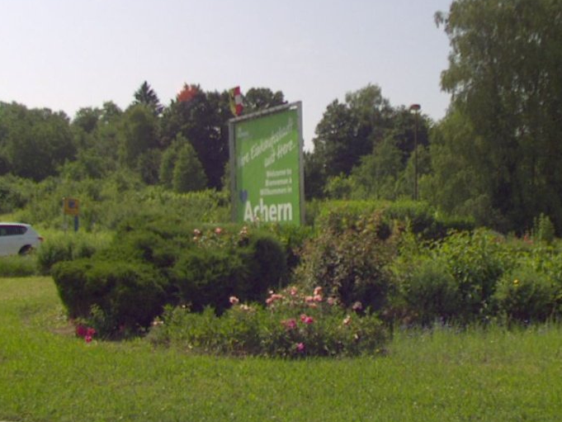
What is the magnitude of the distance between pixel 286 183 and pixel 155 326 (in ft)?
25.2

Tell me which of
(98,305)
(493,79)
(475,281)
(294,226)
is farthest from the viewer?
(493,79)

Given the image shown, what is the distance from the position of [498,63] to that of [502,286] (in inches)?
1649

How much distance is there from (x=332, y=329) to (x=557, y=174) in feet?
149

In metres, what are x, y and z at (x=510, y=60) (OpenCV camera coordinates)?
(13.55, -8.68, 49.47)

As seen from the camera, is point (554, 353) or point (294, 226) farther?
point (294, 226)

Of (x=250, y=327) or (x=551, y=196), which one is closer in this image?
(x=250, y=327)

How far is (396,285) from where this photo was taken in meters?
9.54

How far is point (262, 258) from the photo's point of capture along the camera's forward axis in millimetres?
10458

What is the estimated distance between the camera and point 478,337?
883cm

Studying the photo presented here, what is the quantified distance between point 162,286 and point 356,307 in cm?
224

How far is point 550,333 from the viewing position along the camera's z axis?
8597 mm

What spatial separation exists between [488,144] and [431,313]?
42424 millimetres

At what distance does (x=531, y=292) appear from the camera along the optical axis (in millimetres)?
9368

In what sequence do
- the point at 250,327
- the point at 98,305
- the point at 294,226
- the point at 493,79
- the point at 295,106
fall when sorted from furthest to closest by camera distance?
the point at 493,79 → the point at 295,106 → the point at 294,226 → the point at 98,305 → the point at 250,327

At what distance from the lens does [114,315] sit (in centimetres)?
931

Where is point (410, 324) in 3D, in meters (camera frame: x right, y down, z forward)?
(1.46, 1.26, 9.41)

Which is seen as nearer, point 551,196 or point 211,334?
point 211,334

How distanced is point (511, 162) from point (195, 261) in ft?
140

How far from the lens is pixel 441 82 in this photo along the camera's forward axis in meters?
53.1

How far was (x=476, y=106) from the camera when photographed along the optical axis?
164 feet

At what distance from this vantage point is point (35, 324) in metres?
10.5

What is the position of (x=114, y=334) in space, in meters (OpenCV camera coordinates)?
(-1.90, 1.36, 9.31)
